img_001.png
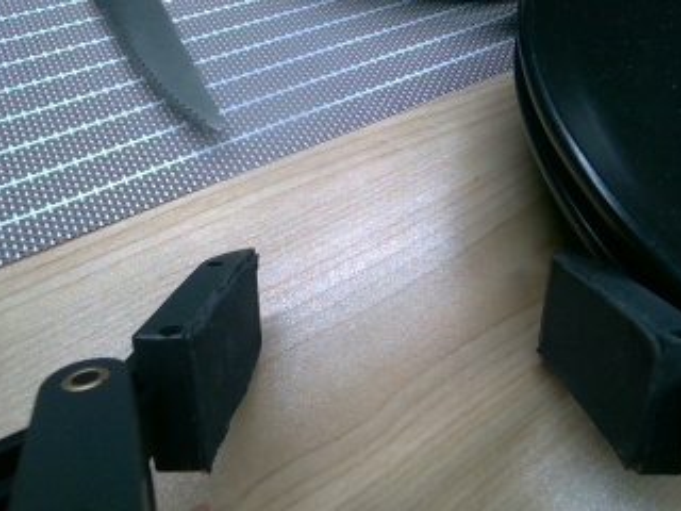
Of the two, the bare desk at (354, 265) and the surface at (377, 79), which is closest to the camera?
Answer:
bare desk at (354, 265)
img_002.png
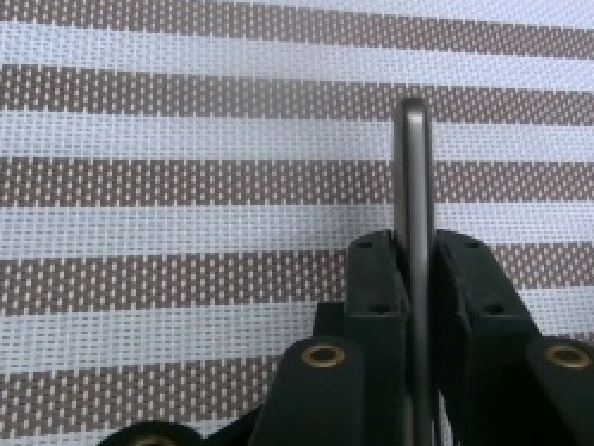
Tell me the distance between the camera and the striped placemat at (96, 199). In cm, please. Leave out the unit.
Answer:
11.6
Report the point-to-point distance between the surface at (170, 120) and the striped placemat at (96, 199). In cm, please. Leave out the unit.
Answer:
2.5
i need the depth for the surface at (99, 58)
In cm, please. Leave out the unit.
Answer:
12.9
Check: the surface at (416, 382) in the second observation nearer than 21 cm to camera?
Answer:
yes
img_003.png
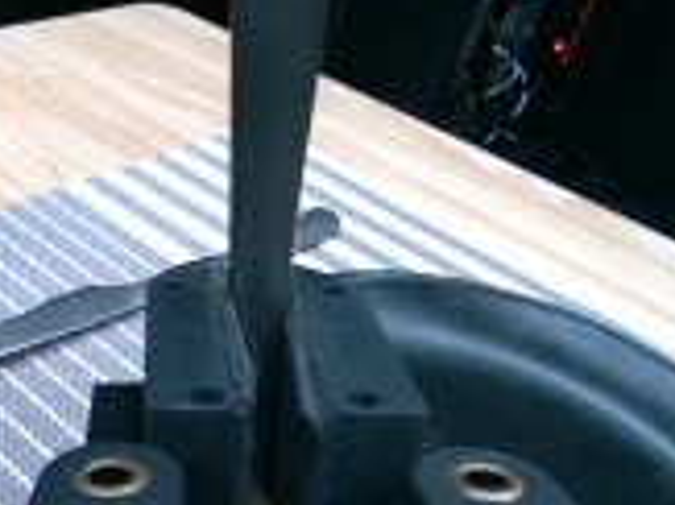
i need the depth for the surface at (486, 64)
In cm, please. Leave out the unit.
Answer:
184.8
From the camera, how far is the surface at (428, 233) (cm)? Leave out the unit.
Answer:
45.5
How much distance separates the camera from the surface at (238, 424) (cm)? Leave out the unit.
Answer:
7.8
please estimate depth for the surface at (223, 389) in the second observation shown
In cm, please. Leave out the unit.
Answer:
10.3
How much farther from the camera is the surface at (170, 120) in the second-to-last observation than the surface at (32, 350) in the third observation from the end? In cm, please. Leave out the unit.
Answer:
2.3
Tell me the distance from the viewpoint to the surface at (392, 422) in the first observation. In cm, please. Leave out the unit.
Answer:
9.8
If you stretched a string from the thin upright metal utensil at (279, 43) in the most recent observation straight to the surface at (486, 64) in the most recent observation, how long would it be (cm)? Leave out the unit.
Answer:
182.0
